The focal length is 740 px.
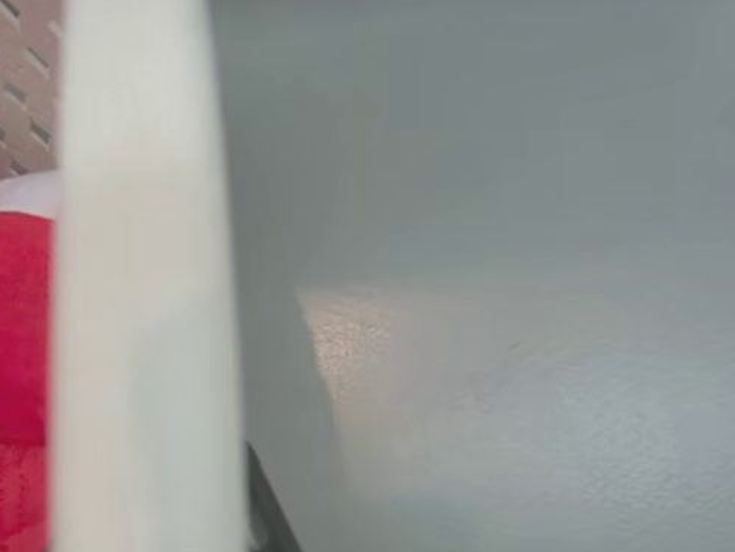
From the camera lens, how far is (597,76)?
0.21 meters

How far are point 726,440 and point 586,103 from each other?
0.287 ft

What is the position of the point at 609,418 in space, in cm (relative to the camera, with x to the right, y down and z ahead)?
(5.5, 3.3, 18.1)

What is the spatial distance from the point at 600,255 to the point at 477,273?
29mm

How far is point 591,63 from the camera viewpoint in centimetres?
21.1

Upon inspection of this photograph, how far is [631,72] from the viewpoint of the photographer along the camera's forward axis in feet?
0.69

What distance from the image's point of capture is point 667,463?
17.8cm

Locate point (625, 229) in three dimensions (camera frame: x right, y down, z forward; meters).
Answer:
(0.060, -0.010, 0.198)

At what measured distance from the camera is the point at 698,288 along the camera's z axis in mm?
192

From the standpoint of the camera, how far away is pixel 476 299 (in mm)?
188

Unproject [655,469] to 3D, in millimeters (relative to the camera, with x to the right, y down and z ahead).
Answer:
(64, 44, 178)

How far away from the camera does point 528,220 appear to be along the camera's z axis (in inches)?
7.80

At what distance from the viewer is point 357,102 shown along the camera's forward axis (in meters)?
0.20

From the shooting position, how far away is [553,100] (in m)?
0.21

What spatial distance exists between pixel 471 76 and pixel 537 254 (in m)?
0.05

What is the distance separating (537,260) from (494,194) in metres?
0.02
